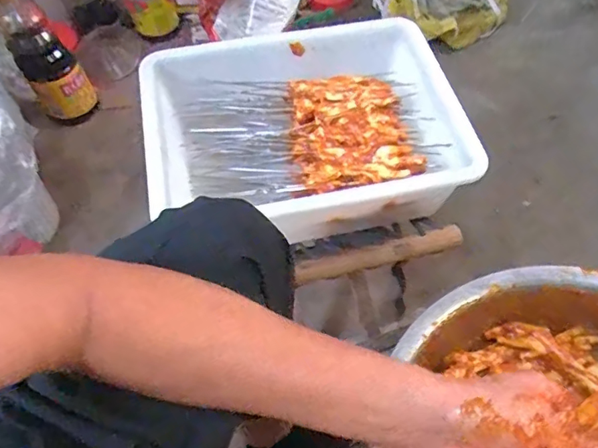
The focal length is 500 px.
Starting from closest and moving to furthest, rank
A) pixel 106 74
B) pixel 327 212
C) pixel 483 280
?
pixel 483 280 → pixel 327 212 → pixel 106 74

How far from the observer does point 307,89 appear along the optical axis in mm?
644

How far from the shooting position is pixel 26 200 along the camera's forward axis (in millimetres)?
826

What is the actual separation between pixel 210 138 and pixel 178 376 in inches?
16.76

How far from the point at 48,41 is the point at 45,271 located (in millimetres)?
880

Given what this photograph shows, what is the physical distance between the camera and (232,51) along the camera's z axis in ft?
2.18

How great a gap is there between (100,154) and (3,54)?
0.30m

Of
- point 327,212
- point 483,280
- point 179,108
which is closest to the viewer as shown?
point 483,280

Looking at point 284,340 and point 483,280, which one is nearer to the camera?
point 284,340

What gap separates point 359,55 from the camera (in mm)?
678

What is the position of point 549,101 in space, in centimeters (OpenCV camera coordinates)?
(55.3, -27.0, 108.9)

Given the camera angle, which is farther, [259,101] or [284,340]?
[259,101]

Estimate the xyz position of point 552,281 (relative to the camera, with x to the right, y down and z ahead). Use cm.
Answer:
(25.2, 5.7, 48.2)

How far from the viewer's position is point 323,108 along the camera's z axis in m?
0.63

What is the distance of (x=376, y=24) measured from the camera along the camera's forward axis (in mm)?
679

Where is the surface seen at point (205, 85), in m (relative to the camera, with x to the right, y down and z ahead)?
(-0.119, -0.177, 0.660)

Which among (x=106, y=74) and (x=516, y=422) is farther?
(x=106, y=74)

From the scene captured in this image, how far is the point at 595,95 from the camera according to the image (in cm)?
108.1

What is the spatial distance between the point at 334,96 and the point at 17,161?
48.8 cm

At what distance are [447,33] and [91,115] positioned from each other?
80.1 centimetres

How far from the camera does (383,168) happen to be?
57.2cm

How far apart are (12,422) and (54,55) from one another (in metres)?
0.87

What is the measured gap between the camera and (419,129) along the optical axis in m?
0.63
